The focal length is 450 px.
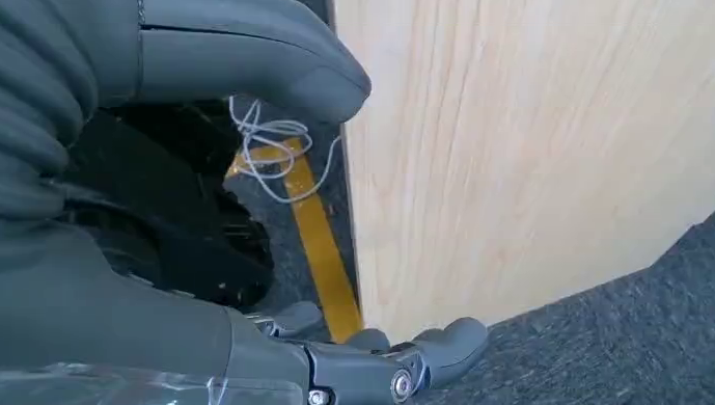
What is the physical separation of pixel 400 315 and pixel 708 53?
0.44m

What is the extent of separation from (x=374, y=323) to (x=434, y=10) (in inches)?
17.26

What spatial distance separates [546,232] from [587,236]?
97 mm

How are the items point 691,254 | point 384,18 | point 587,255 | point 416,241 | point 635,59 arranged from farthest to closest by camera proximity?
point 691,254 > point 587,255 > point 416,241 > point 635,59 > point 384,18

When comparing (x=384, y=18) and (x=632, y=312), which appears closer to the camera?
(x=384, y=18)

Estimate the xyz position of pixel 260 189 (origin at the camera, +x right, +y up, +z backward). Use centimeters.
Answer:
(-21.1, 2.8, -99.7)

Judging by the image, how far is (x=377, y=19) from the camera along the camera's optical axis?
9.86 inches

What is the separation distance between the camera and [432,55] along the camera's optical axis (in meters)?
0.28

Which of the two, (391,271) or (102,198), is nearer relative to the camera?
(102,198)

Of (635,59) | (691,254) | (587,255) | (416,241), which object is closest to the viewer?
(635,59)

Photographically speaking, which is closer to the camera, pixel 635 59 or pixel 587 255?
pixel 635 59

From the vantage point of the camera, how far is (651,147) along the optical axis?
0.46 meters

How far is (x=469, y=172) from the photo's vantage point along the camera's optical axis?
0.39 m

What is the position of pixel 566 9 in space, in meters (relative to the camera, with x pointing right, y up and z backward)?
(0.135, 0.124, -0.286)

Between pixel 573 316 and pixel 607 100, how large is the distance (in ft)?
1.78

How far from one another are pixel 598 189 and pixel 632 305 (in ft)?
1.43

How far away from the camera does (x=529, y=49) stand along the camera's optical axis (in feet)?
0.99

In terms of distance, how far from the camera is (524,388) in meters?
0.72

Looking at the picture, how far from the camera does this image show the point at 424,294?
579 mm

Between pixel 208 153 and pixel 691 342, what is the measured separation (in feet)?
2.82

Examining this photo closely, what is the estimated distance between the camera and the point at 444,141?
0.35 metres

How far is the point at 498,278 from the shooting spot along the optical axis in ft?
2.04

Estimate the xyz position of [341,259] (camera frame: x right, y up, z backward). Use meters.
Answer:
(-0.030, -0.114, -0.903)
